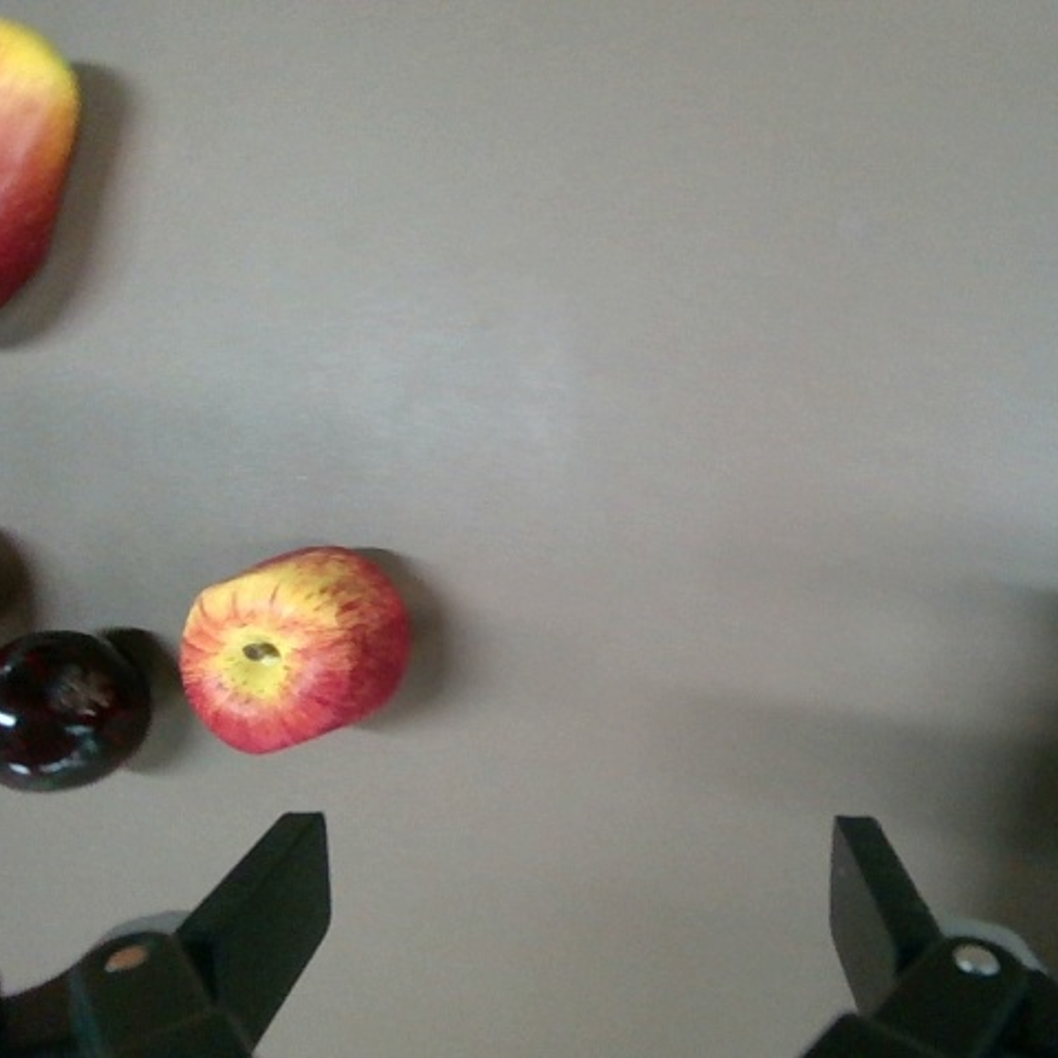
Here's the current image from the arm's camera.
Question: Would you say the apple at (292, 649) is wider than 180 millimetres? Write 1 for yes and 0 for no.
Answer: 0

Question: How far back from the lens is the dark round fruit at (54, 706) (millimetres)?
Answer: Depth: 306 millimetres.

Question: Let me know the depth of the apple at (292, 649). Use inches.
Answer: The camera is 10.9 inches from the apple at (292, 649).

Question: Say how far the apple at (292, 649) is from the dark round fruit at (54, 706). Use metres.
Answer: About 0.105 metres, straight-line.

